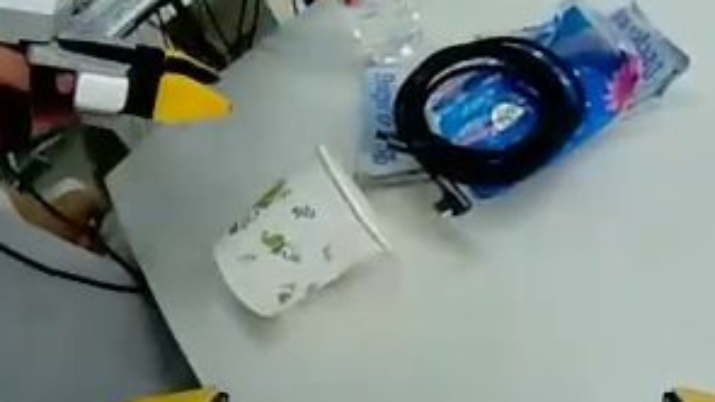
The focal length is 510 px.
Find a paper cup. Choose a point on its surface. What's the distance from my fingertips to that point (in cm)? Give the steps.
Where the fingertips would meet: at (471, 378), depth ≈ 12.8 cm
Paper cup: at (306, 231), depth ≈ 24.4 cm
Ahead = object depth − fingertip depth = 24.4 − 12.8 = 11.6 cm
Right of the fingertips ≈ -7.1 cm
Down from the fingertips ≈ -2.5 cm
Straight-line distance = √(ahead² + right² + down²) = √(11.6² + (-7.1)² + (-2.5)²) = 13.8 cm
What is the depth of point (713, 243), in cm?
20.7
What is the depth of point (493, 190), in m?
0.280
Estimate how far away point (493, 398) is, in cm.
19.7
